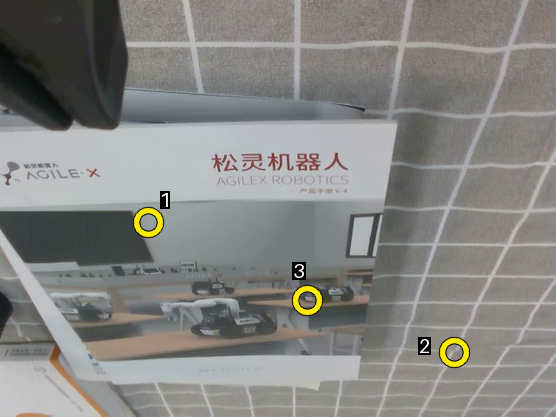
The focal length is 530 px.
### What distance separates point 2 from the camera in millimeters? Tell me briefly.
Point 2 is at a depth of 476 mm.

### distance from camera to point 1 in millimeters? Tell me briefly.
Point 1 lies at roughly 284 mm from the camera.

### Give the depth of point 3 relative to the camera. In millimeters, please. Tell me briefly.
From the viewpoint of this photo, point 3 is 355 mm away.

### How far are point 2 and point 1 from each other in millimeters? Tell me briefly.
The distance of point 2 from point 1 is about 323 mm.

